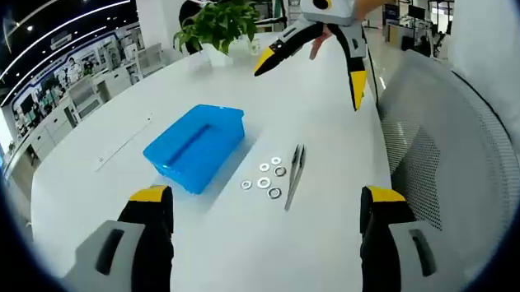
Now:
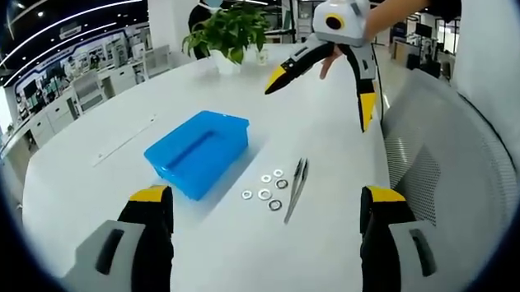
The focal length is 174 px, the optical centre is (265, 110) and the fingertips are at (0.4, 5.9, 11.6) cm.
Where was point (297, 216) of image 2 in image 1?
[297, 204]
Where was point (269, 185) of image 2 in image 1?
[267, 173]
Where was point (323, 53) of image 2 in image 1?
[312, 33]
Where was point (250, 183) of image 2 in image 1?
[248, 172]
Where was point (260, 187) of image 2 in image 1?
[259, 176]
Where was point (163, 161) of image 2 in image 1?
[162, 158]
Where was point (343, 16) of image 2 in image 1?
out of view
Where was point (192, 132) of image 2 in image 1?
[189, 126]
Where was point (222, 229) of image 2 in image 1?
[224, 221]
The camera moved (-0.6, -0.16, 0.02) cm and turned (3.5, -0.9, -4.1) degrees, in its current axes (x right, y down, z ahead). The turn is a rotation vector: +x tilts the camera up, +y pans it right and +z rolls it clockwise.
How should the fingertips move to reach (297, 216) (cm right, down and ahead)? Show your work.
In image 1: (297, 204)
Lens distortion: too large to triangulate
Depth ~ 19.1 cm
Right of the camera ~ 4.1 cm
Down from the camera ~ 13.7 cm
From the fingertips = (right, down, depth) - fingertips = (4.1, 13.7, 19.1) - (0.4, 5.9, 11.6) = (3.7, 7.8, 7.5) cm
If I closed now, would that point be between the fingertips? no
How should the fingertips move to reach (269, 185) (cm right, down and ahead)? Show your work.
In image 1: (267, 173)
Lens distortion: small
With the camera's turn undone = (267, 173) rotated by (-3.5, 0.9, 4.1) degrees = (265, 185)
Shift in x = 265 - 269 = -4 px, too small to triangulate
Depth ~ 24.3 cm
Right of the camera ~ 0.5 cm
Down from the camera ~ 11.2 cm
From the fingertips = (right, down, depth) - fingertips = (0.5, 11.2, 24.3) - (0.4, 5.9, 11.6) = (0.1, 5.3, 12.7) cm
If I closed now, would that point be between the fingertips? no
